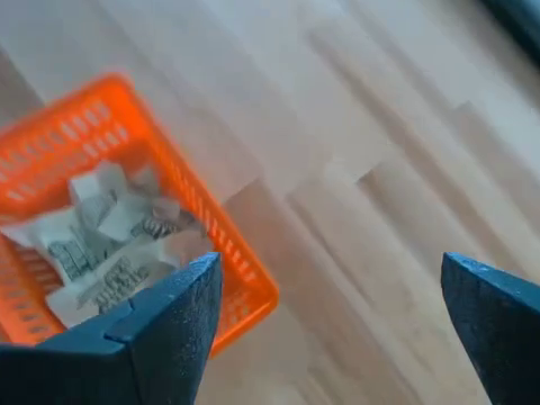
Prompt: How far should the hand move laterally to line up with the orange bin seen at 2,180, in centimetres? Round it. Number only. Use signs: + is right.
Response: -18

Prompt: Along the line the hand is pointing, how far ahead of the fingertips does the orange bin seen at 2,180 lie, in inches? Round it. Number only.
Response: 4

